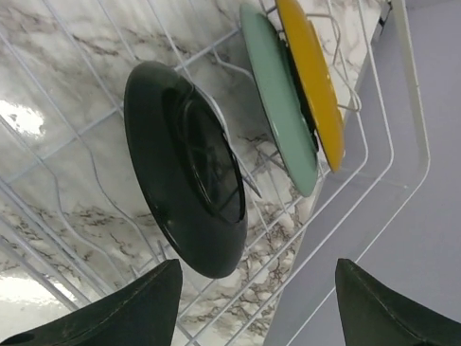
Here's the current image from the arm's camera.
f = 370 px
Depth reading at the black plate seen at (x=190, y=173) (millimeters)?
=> 213 millimeters.
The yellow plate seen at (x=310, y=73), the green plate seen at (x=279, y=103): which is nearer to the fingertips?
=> The green plate.
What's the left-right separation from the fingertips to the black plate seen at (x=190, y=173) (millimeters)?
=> 40 millimeters to the left.
